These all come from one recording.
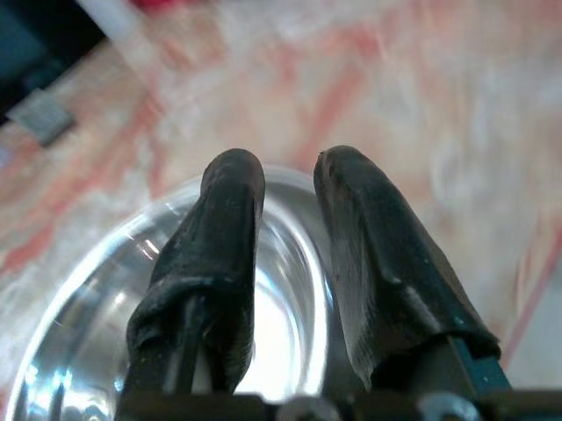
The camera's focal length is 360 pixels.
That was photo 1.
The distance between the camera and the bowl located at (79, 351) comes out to 7.0 in.
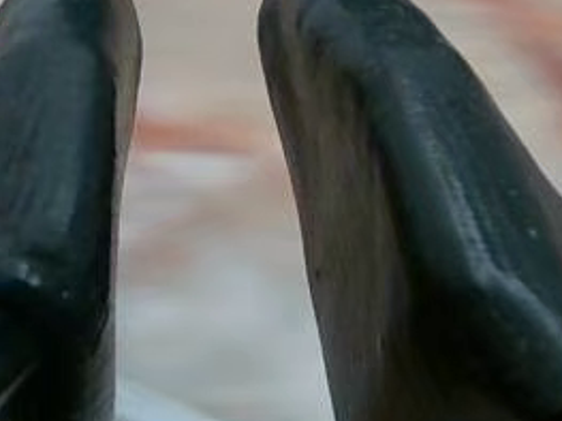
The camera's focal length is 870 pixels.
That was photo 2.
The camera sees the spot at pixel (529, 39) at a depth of 12.5 in.
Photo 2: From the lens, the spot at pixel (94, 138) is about 2.5 in away.
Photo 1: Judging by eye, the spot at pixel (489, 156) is 7.8 in from the camera.
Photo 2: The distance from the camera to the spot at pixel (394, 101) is 2.7 in.
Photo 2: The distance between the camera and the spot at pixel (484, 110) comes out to 2.7 in.
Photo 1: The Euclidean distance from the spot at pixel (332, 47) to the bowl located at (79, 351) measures 12.4 in.
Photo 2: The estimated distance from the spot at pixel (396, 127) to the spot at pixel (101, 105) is 0.9 in.
